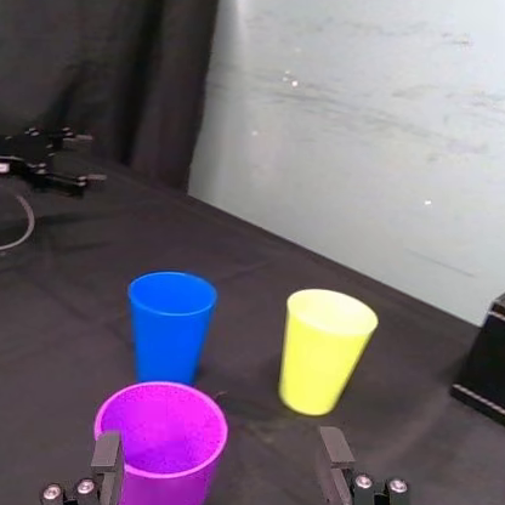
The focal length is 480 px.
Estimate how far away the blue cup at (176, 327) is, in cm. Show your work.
Actual size ≈ 5.7 cm
Endpoints: (131, 325), (208, 329)
Size in pixels = √((208 − 131)² + (329 − 325)²) = 77 px
Distance from the camera = focal length × actual size / size in pixels = 480 × 5.7 / 77 = 35.5 cm
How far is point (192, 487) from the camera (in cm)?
21.5
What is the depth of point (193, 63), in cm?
92.3
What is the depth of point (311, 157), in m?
0.921
